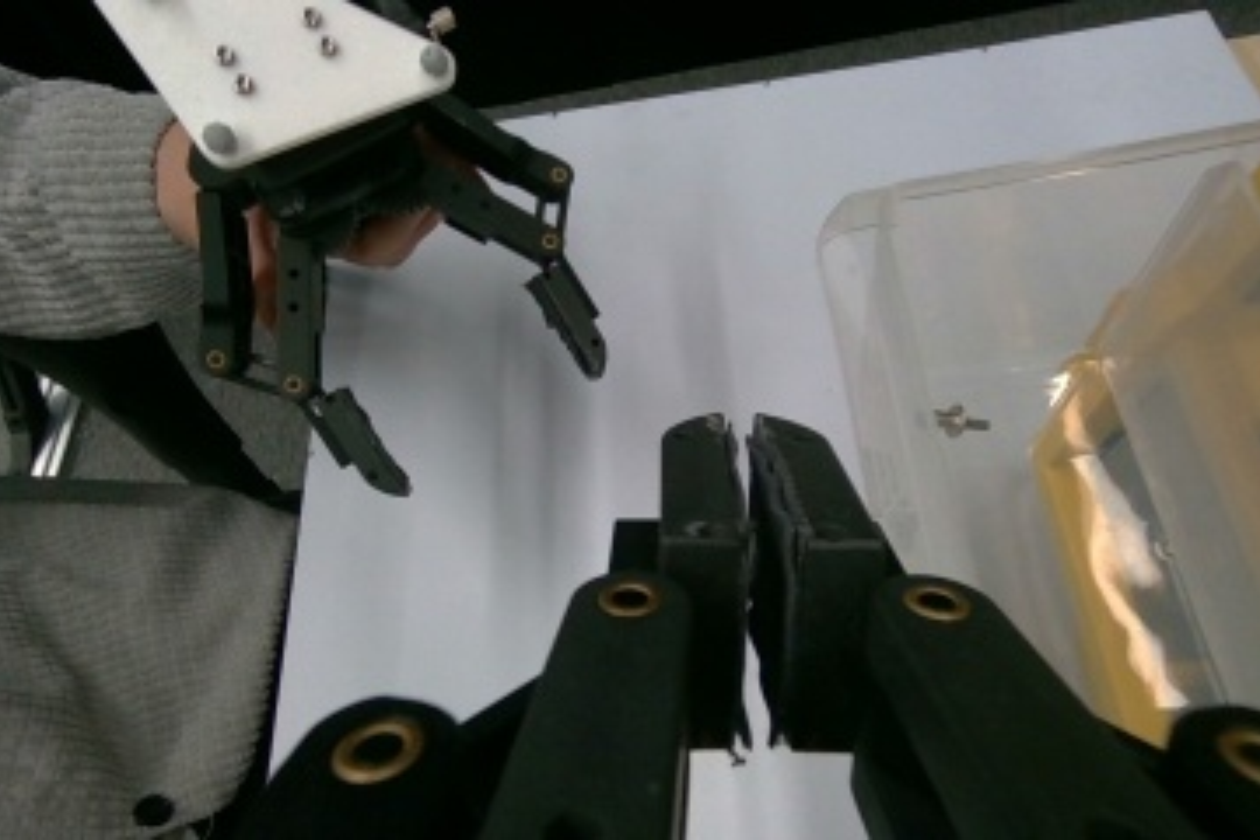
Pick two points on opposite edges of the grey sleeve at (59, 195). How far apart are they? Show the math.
True span: about 10.8 cm
Edge pixels: (59, 82), (59, 334)
Apparent span = 334 - 82 = 252 px
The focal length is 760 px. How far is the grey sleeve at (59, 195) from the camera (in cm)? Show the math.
Distance = focal length * true span / apparent span = 760 * 10.8 / 252 = 32.6 cm
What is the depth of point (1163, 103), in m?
0.409
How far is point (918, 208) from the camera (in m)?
0.155
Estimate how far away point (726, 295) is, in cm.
38.7
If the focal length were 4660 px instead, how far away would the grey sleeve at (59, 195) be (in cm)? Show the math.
Distance = focal length * true span / apparent span = 4660 * 10.8 / 252 = 199.7 cm
